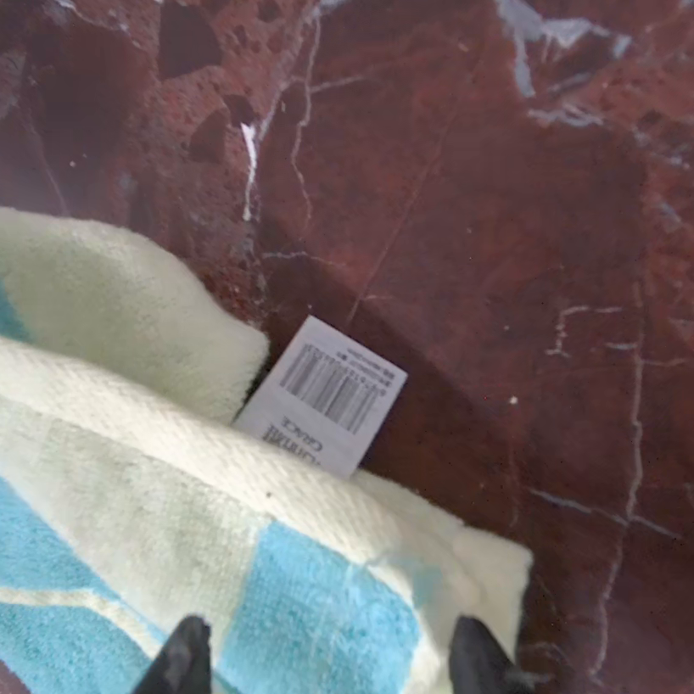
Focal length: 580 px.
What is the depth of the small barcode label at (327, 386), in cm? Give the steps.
Physical size ~ 2.3 cm
Edges: (293, 363), (368, 413)
Size in pixels = sqrt((368 - 293)**2 + (413 - 363)**2) = 90 px
Depth = focal length * physical size / size in pixels = 580 * 2.3 / 90 = 14.8 cm
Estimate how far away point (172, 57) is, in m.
0.18
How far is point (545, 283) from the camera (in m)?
0.13
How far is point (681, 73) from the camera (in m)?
0.12
